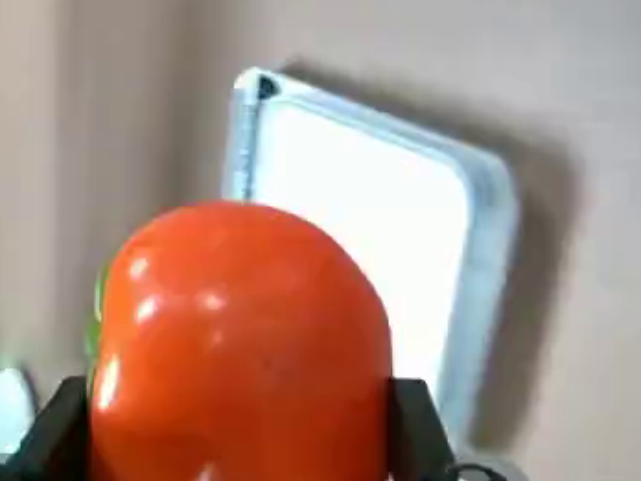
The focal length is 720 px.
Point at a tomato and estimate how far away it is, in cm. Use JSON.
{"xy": [240, 389], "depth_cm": 12.0}
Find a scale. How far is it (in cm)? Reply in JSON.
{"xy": [376, 220], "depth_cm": 30.9}
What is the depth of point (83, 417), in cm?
13.1
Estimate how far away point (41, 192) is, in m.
0.816
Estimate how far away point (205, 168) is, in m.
0.503
